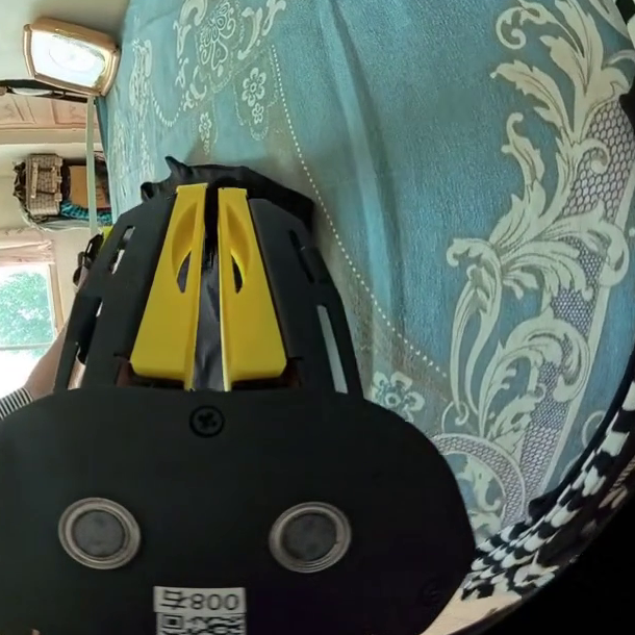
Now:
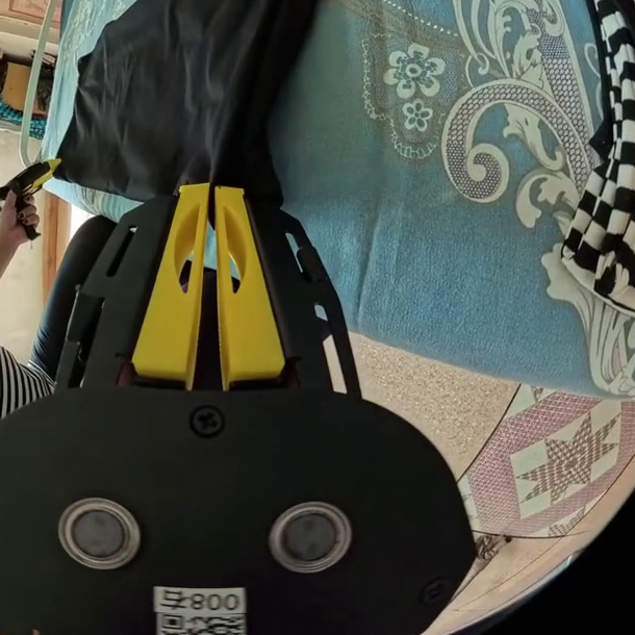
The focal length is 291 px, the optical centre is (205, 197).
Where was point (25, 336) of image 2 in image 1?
hidden
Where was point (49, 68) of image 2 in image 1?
[102, 166]
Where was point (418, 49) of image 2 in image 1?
[401, 381]
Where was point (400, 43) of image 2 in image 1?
[384, 366]
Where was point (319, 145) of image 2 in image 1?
hidden
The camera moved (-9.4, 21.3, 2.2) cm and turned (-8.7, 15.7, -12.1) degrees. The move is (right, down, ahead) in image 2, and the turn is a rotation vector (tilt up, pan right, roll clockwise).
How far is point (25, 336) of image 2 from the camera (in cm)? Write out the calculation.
Match in image 1: hidden, so can't triangulate
Depth ~ 314.5 cm
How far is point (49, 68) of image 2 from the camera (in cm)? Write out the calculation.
Match in image 1: (102, 166)
Lens distortion: too large to triangulate
Depth ~ 236.9 cm
